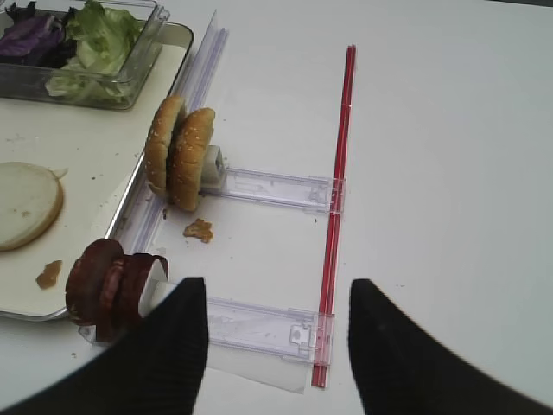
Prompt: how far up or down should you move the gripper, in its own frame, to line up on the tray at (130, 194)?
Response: down: 6.8 cm

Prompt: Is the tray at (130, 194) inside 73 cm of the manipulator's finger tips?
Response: yes

